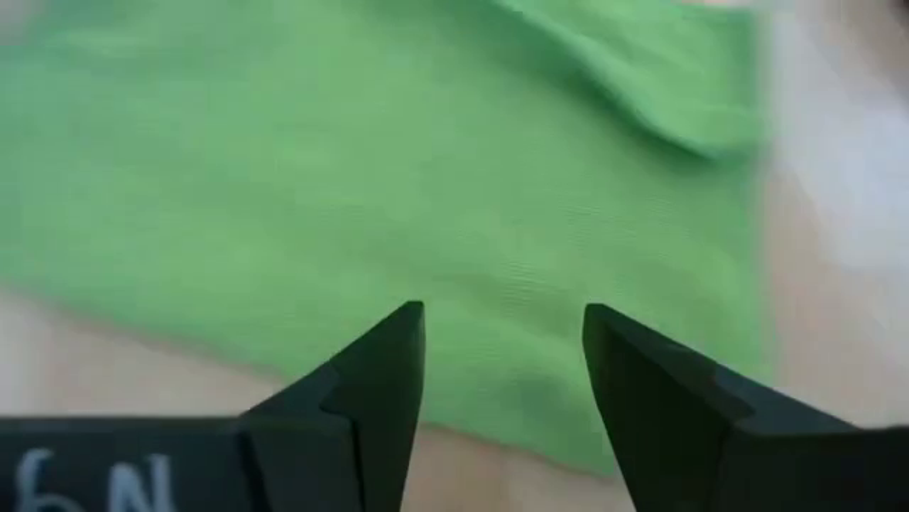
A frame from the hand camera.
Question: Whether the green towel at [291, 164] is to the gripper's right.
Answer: Nope

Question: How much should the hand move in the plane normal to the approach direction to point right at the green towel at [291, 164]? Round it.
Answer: It's 7 centimetres left and 3 centimetres up.

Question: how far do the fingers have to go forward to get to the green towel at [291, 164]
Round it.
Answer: Estimated 8 centimetres.

